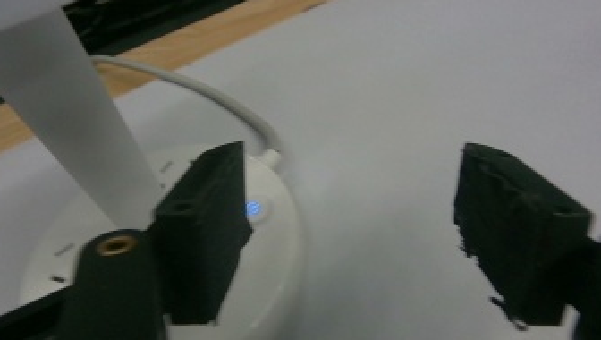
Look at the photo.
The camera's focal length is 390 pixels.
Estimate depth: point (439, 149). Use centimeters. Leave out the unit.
22.3
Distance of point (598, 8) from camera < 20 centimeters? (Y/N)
N
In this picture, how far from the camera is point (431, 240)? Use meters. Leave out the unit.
0.185
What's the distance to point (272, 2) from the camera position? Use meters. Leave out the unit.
0.409
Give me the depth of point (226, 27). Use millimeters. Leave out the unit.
381
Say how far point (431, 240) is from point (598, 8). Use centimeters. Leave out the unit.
27.9
